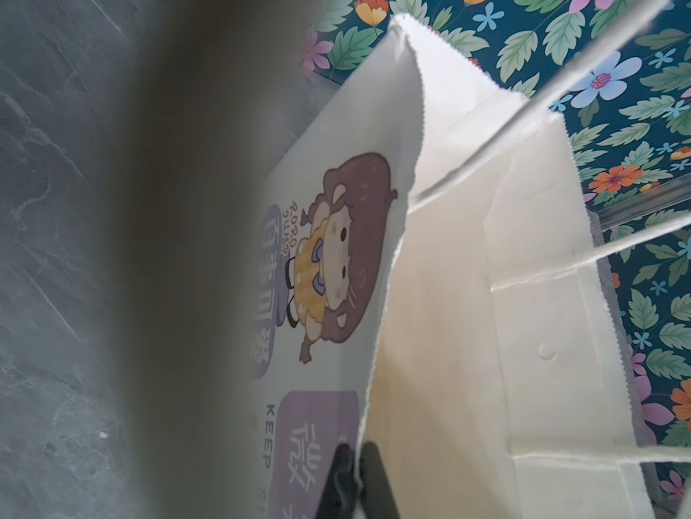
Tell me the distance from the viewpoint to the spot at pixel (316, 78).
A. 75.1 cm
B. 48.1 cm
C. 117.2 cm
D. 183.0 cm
B
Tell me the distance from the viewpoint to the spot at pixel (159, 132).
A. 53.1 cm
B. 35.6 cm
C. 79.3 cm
B
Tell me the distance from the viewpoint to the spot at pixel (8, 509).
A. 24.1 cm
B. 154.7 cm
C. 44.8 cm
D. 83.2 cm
A
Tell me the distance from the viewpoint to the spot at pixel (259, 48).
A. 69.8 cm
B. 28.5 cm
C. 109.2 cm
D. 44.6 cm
D
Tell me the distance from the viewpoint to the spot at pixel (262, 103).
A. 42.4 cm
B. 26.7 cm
A
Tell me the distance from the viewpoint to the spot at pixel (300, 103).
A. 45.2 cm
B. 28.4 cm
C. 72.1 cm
A
